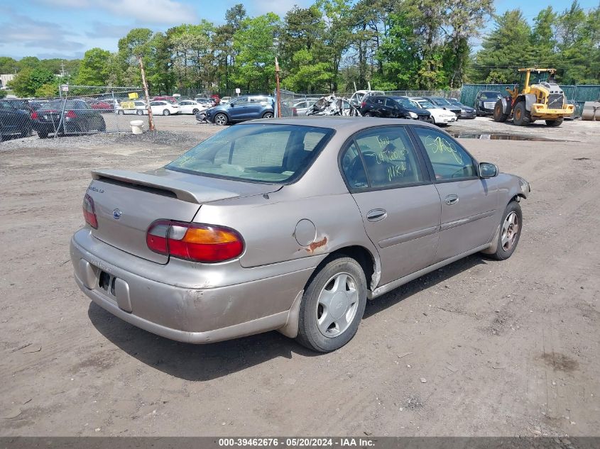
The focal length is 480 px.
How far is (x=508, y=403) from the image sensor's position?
2.91 meters

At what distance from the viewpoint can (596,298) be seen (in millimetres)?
4449

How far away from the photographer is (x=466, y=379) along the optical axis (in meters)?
3.18

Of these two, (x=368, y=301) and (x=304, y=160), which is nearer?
(x=304, y=160)

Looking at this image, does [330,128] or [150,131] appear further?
[150,131]

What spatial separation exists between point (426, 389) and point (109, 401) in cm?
195

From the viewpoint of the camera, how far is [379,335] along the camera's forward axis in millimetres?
3738

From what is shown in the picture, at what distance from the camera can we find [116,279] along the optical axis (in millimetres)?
3053

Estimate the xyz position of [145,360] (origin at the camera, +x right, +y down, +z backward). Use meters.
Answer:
(-1.07, 0.95, -3.34)

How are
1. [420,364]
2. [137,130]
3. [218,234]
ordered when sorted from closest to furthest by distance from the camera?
[218,234] < [420,364] < [137,130]

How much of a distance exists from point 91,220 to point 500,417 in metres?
3.00

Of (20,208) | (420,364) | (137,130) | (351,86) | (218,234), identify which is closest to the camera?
(218,234)

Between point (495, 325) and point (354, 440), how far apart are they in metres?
1.89

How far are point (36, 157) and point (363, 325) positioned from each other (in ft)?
43.5

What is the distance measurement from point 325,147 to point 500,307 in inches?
86.2

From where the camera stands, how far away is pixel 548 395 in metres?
3.00

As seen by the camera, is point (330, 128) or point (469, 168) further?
point (469, 168)

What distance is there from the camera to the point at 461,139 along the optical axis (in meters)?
19.6

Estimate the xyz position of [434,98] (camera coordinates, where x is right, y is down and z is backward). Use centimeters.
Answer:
(924, -866, -3297)

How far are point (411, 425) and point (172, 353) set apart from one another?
171 centimetres

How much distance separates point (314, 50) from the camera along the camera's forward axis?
64250mm

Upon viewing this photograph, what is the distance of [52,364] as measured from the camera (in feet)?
10.8

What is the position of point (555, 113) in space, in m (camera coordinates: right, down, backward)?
(13.26, -5.75, -24.97)
